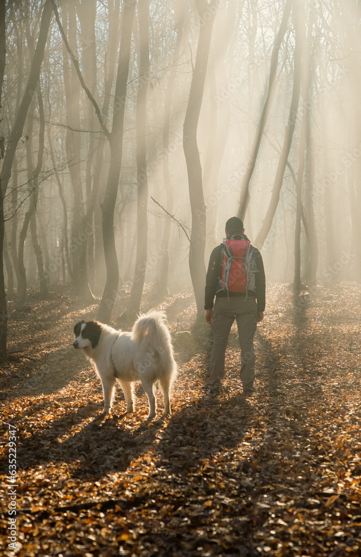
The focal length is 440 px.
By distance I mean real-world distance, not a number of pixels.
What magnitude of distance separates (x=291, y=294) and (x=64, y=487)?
647 inches

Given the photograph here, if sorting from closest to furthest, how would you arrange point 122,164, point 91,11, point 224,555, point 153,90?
point 224,555 < point 91,11 < point 153,90 < point 122,164

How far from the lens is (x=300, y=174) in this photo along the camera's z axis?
2031 cm

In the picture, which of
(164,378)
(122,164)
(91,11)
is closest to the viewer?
(164,378)

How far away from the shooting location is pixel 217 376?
292 inches

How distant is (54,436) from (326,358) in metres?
6.75

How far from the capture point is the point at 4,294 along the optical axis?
10117 millimetres

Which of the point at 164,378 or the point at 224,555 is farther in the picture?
the point at 164,378

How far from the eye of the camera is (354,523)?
3.49m

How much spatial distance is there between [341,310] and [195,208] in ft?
24.5

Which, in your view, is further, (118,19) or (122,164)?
(122,164)

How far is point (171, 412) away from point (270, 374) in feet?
10.9

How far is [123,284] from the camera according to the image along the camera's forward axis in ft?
93.4

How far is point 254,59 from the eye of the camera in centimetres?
2717

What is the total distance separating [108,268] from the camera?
14094 mm

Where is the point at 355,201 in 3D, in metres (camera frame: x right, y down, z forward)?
(10.53, -4.61, 26.42)

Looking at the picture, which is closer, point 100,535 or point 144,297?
point 100,535

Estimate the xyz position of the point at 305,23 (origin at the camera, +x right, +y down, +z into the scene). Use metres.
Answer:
(5.39, -10.98, 18.86)

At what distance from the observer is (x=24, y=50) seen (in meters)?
22.4

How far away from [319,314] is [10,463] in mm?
12797

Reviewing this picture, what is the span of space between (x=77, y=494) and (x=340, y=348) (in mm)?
8528

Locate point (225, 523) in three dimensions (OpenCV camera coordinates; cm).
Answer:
(37, 200, 358)

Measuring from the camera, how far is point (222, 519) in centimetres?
364
